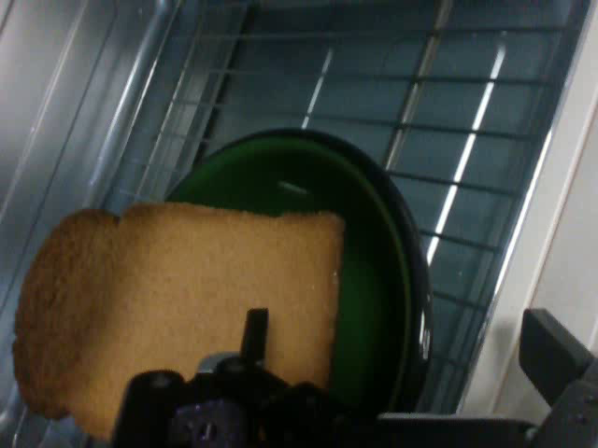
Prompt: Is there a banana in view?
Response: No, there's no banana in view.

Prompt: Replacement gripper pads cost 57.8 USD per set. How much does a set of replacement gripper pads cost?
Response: 57.8 USD

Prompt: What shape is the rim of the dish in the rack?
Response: The dish has a round rim.

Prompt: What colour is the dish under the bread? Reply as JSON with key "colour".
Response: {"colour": "dark green"}

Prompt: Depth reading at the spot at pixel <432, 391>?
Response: ~23.7 centimeters

